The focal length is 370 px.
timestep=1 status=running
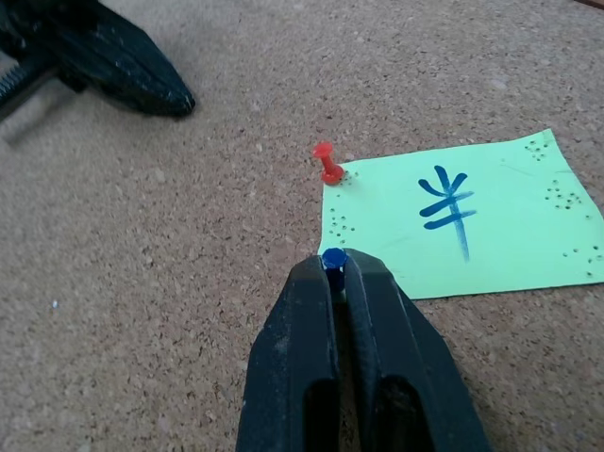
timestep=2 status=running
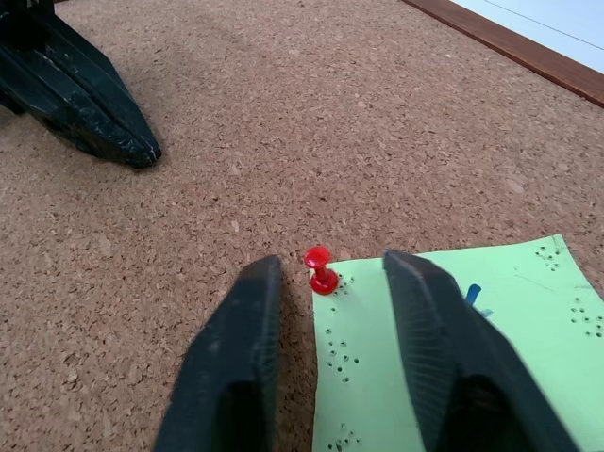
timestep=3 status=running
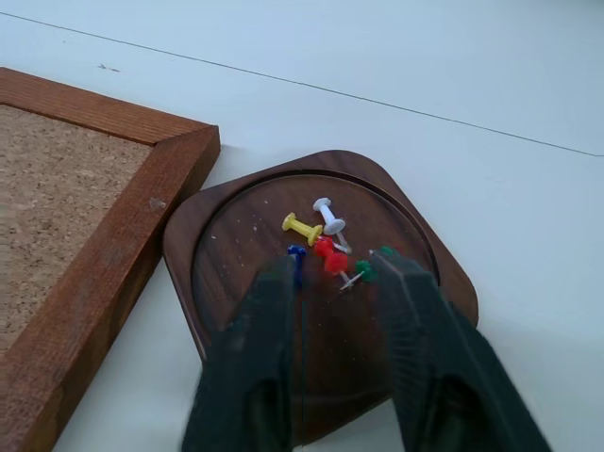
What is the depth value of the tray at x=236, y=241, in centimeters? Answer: 12.7
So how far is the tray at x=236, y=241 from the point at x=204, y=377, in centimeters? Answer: 7.0
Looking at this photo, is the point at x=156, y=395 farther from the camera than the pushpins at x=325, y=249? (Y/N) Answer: N
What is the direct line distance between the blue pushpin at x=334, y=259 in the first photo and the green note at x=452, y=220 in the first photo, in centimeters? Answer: 4.1
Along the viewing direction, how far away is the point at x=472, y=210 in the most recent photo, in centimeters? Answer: 15.7
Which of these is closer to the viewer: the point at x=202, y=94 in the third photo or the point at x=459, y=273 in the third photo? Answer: point at x=459, y=273 in the third photo
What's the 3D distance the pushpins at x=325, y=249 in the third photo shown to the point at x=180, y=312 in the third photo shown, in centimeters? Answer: 5.2
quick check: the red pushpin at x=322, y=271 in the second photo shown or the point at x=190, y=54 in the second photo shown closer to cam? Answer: red pushpin at x=322, y=271 in the second photo shown
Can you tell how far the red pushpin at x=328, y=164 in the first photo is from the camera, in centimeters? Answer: 12.2
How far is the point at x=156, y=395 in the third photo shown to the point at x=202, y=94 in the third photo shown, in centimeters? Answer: 13.3
